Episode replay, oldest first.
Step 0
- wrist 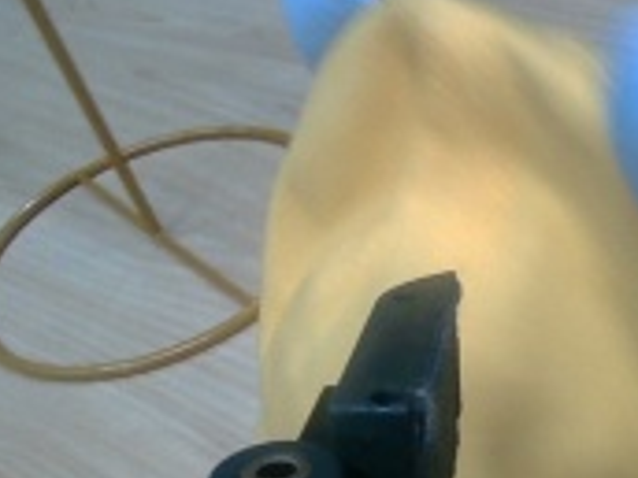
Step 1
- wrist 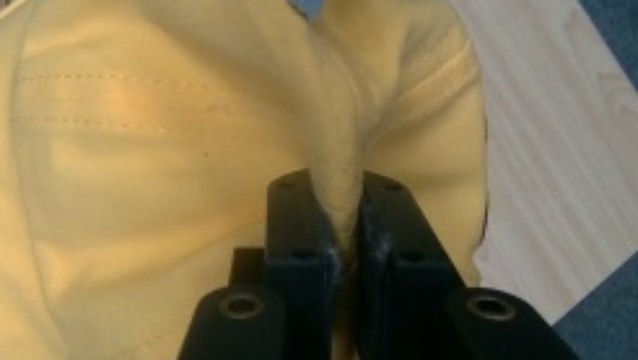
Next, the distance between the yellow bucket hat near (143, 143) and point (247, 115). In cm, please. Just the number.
2.7

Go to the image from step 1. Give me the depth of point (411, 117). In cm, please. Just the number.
14.4

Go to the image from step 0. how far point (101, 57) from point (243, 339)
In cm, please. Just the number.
28.8

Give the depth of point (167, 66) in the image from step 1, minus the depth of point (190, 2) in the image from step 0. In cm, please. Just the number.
-44.8

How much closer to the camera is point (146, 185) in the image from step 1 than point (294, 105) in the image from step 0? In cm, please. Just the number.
30.4

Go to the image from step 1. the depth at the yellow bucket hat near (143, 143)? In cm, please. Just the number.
13.1

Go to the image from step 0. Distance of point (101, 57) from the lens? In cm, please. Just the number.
53.9

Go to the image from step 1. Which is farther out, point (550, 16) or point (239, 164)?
point (550, 16)

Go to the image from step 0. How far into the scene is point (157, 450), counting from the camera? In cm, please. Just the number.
28.1

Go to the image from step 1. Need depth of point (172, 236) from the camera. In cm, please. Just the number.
13.3

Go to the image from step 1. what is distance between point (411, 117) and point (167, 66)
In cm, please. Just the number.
6.1

